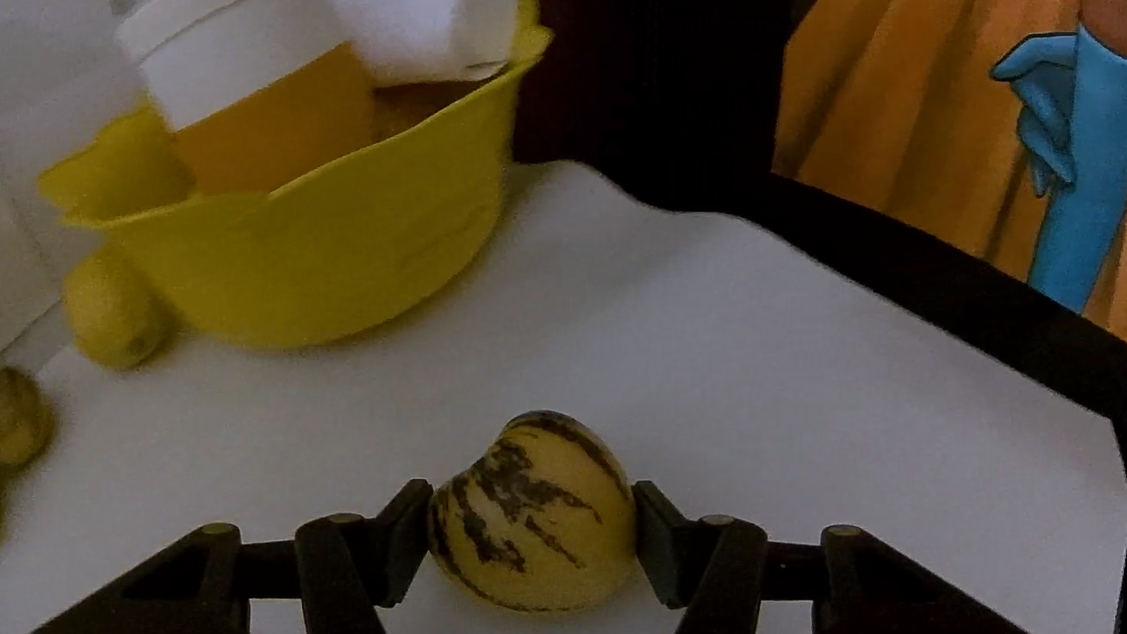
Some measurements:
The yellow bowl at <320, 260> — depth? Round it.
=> about 17 centimeters
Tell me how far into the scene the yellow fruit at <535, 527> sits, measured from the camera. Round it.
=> about 12 centimeters
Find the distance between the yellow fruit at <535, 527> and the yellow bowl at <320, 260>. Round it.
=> about 11 centimeters
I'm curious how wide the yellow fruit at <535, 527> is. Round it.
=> about 4 centimeters
